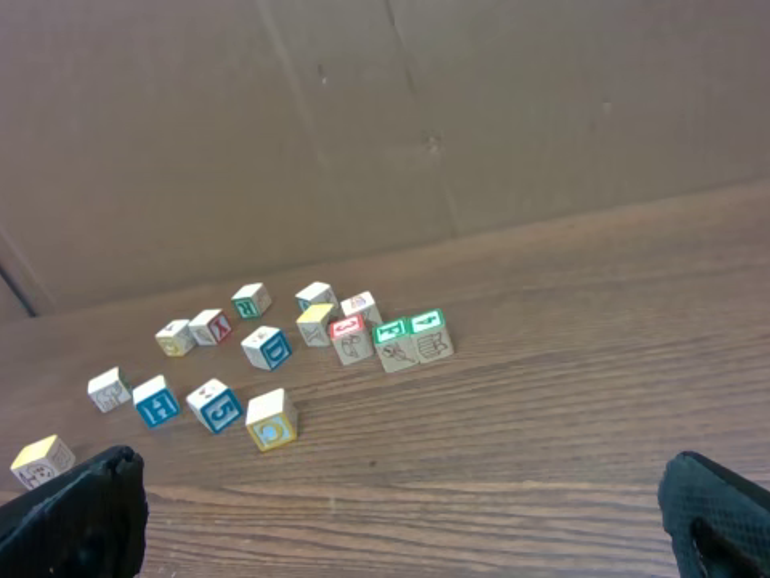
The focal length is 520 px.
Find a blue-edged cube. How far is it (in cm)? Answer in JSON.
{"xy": [154, 400], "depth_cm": 47.4}
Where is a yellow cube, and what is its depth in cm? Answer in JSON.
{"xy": [44, 459], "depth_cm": 43.5}
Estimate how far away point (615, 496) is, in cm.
27.5
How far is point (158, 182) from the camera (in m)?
0.733
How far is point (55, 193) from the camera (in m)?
0.804
